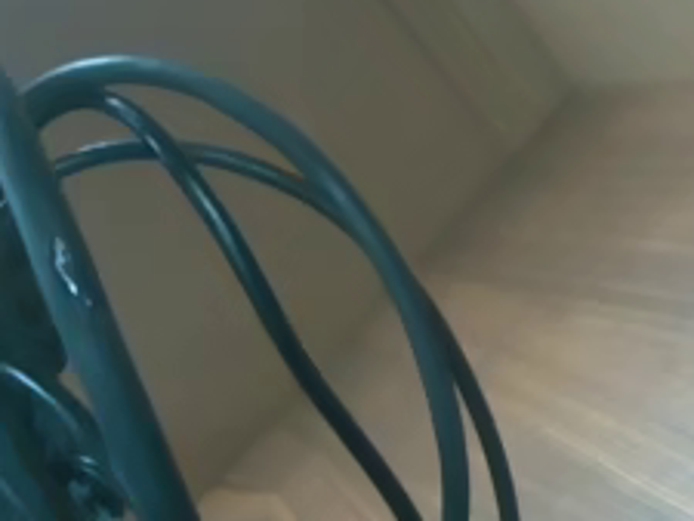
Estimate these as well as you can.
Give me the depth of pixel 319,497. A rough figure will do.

~89 cm

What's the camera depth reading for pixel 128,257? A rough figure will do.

~102 cm

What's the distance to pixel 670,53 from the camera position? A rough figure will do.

~94 cm

